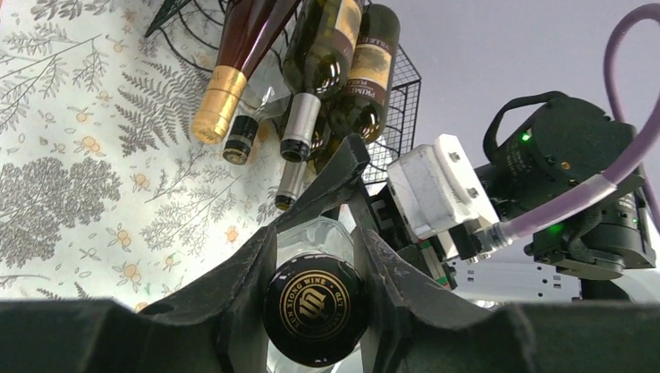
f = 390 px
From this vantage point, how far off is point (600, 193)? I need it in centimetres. 15.8 centimetres.
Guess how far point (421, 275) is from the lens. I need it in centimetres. 9.4 centimetres.
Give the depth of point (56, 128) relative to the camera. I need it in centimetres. 34.6 centimetres.
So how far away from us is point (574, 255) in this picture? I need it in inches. 10.6 inches.
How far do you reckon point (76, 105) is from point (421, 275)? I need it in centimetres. 38.9 centimetres.
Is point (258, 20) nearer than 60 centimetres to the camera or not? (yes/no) Yes.
